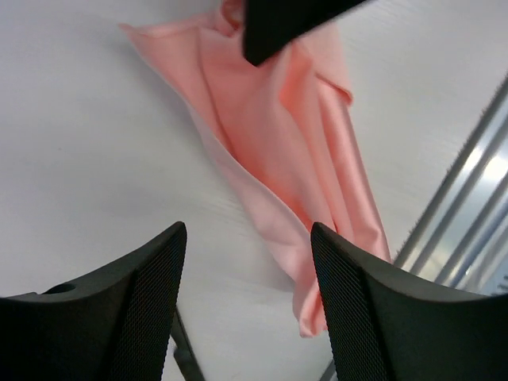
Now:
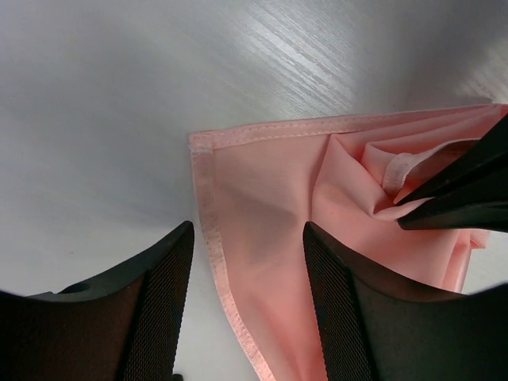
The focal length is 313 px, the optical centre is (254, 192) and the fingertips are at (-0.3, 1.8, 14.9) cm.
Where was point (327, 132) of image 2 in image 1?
[195, 25]
